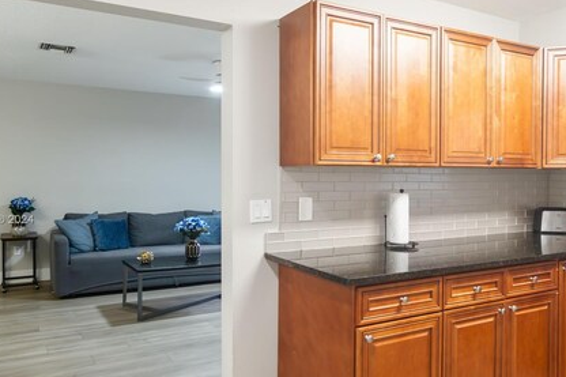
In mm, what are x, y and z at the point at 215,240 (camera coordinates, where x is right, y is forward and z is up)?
(-895, 6857, -695)

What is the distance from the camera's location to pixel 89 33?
441 cm

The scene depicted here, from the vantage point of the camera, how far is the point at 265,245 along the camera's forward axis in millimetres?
2640

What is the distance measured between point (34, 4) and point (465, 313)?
11.3ft

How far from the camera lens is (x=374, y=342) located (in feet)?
6.80

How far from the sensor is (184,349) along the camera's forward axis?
13.0ft

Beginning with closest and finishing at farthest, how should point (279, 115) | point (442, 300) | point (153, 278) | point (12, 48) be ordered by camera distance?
point (442, 300) < point (279, 115) < point (12, 48) < point (153, 278)

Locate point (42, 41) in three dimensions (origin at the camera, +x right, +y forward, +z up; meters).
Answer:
(-2.11, 4.67, 1.29)

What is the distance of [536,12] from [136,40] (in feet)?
10.5

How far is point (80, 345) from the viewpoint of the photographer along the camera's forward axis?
407cm

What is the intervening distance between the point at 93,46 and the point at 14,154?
2418 mm

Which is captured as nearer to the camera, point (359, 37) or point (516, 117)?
point (359, 37)

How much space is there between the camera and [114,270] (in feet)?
19.2

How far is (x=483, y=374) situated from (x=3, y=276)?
547cm

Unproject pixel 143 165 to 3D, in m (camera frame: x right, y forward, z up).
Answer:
(-1.92, 7.20, 0.31)

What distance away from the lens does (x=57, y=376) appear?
3.40 m

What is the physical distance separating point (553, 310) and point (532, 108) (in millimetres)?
1224

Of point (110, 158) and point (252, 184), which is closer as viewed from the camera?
point (252, 184)

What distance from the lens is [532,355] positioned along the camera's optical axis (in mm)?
2595

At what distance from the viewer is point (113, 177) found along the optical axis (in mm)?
7010

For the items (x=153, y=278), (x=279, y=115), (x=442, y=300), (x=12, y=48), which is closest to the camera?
(x=442, y=300)

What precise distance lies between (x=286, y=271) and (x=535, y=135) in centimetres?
178

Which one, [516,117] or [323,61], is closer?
[323,61]
